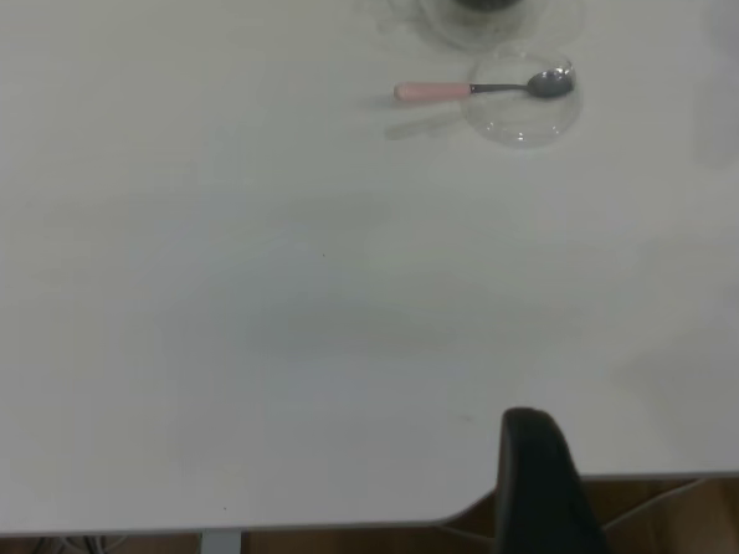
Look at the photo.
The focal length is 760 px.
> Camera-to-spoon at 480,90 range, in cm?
56.8 centimetres
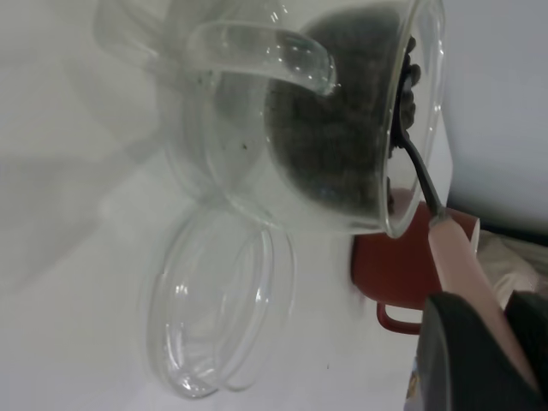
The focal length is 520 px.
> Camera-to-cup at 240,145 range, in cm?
21.8 centimetres
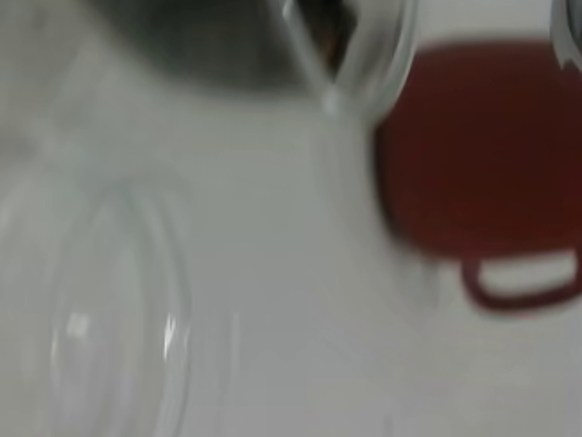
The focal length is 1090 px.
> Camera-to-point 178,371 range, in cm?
28.8 centimetres
